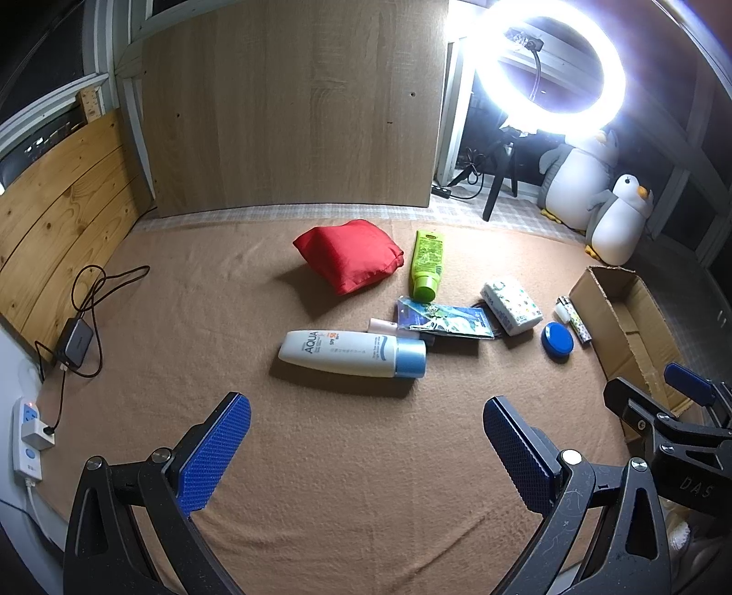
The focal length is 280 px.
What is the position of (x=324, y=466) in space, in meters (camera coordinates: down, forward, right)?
(0.138, 0.225, -0.039)

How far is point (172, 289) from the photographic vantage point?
34.1 cm

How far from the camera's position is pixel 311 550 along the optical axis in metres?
0.172

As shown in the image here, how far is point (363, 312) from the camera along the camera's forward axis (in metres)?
0.334

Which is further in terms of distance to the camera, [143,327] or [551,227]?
[551,227]

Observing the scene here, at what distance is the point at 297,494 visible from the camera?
0.205 m

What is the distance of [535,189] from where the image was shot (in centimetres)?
58.6

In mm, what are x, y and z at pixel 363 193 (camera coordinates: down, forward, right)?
(-214, 477, -8)

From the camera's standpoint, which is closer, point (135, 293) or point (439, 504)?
point (439, 504)

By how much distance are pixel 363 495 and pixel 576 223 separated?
26.52 inches

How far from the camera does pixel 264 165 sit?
0.429 m

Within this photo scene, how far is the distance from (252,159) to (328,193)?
156mm

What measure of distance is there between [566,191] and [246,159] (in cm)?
65.8

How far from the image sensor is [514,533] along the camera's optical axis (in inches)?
6.99

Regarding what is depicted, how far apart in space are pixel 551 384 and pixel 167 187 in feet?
2.394

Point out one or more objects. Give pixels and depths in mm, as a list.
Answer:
- white sunscreen bottle (347, 354): 267 mm

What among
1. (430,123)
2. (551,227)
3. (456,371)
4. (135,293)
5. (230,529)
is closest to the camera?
(230,529)

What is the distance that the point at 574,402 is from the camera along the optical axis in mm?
264
